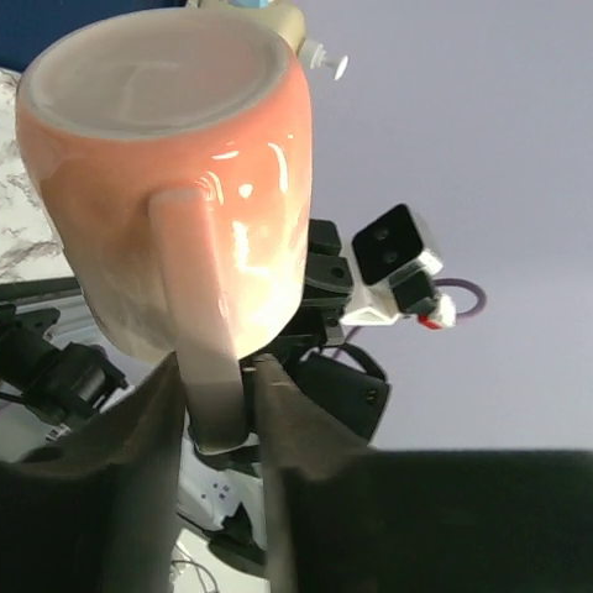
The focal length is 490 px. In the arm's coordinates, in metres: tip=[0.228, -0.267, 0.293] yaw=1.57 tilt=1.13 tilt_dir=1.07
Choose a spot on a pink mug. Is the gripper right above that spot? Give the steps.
Pink mug: at (164, 185)
Where the gripper would land: left of the image
Error right in the image ≈ 0.026 m
Error up in the image ≈ 0.045 m
Image right, in the arm's axes = (cos(yaw), sin(yaw)) = (cos(1.57), sin(1.57)) = (0.001, 1.000)
Image up, in the arm's axes = (-sin(yaw), cos(yaw)) = (-1.000, 0.001)
Move = error right × image right + error up × image up = 0.026 × (0.001, 1.000) + 0.045 × (-1.000, 0.001) = (-0.045, 0.026) m
Goal = tip + move = (0.228, -0.267) + (-0.045, 0.026) = (0.183, -0.241) m
Distance to move = √((-0.045)² + 0.026²) = 0.052 m
Lined up (within 0.02 m)? 0.052 ≥ 0.02, so no
